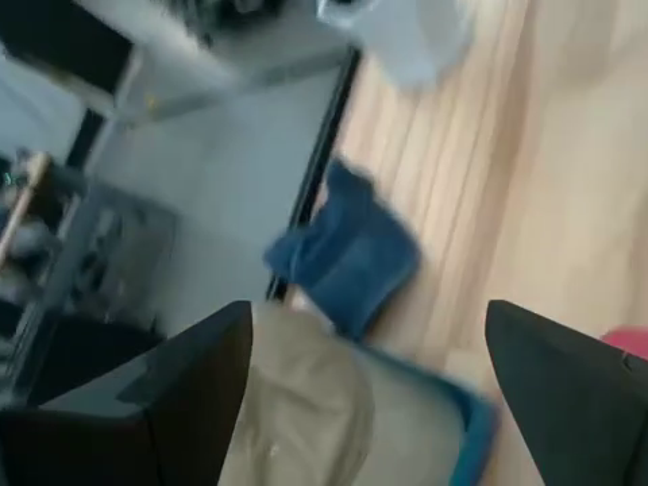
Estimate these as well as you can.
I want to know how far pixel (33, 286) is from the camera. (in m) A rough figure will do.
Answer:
Estimated at 2.26 meters.
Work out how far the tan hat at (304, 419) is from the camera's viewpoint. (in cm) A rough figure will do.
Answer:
It's roughly 35 centimeters from the lens.
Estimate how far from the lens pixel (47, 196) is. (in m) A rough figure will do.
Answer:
It's roughly 2.46 meters from the lens.
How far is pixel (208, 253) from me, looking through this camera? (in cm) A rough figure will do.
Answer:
Depth: 243 centimeters.
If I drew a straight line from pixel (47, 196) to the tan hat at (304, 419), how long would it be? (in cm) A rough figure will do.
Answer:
About 263 centimeters, straight-line.
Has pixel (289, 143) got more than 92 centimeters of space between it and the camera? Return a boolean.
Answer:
True
